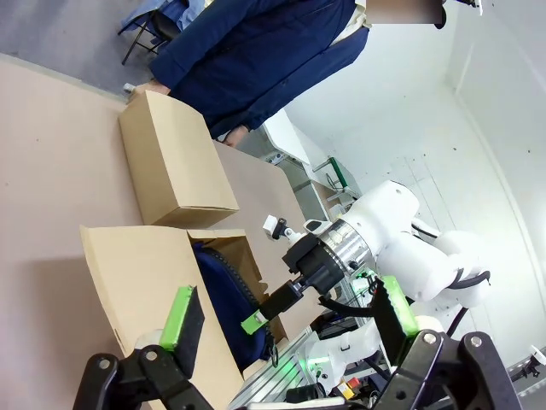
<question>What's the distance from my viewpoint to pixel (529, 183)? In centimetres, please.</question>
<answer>It's about 247.6 cm away.</answer>
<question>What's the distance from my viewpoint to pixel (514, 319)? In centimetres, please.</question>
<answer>It's about 257.0 cm away.</answer>
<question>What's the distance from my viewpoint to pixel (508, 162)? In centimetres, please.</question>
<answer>It's about 273.2 cm away.</answer>
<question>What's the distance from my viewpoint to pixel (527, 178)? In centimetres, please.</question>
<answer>It's about 247.8 cm away.</answer>
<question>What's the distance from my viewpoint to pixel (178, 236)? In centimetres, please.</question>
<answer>It's about 42.2 cm away.</answer>
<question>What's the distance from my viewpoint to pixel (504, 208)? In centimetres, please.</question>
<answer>It's about 276.8 cm away.</answer>
